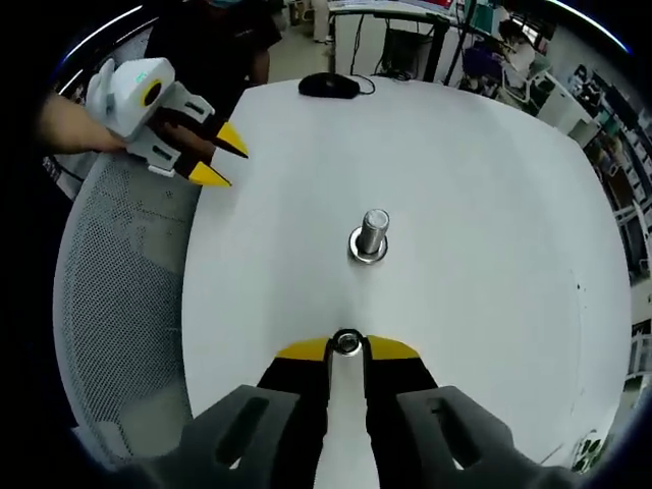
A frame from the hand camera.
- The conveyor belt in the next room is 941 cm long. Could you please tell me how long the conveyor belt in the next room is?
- The conveyor belt in the next room is 941 cm long.
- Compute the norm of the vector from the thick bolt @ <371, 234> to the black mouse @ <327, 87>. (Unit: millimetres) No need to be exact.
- 306 mm
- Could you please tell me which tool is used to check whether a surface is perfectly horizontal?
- A spirit level
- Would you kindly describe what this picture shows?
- A gripper with yellow-tipped fingers holds a small ring-shaped metal part over a white table, where a bolt stands upright, while a person holds another gripper at the left.
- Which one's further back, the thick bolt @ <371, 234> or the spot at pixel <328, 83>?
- the spot at pixel <328, 83>
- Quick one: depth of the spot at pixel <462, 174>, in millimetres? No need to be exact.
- 259 mm
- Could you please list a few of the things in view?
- Table, bolt, nut, computer mouse, grippers
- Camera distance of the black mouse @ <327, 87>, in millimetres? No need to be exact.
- 305 mm
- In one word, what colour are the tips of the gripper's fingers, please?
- Yellow
